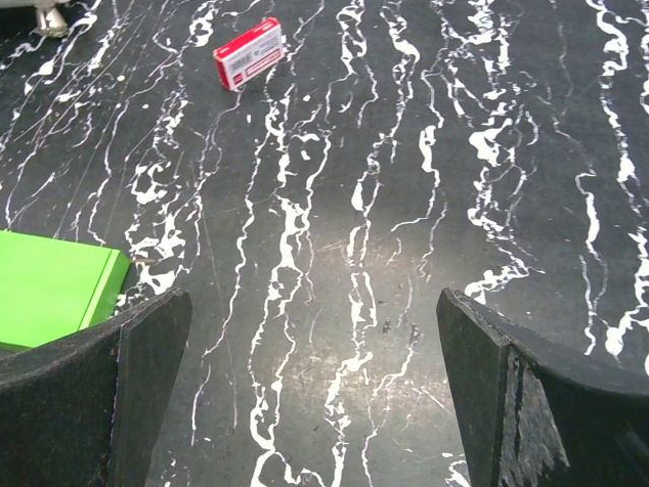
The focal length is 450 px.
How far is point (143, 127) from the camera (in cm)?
41.5
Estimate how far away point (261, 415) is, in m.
0.31
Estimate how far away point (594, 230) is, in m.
0.37
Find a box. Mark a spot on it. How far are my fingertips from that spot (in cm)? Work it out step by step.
Where the fingertips would meet: at (311, 298), depth ≈ 14.9 cm
Box: at (251, 53), depth ≈ 41.8 cm
Forward = object depth - fingertip depth = 41.8 - 14.9 = 26.9 cm
Right of the fingertips ≈ -7.1 cm
Down from the fingertips ≈ -19.9 cm
Straight-line distance = √(forward² + right² + down²) = √(26.9² + (-7.1)² + (-19.9)²) = 34.2 cm
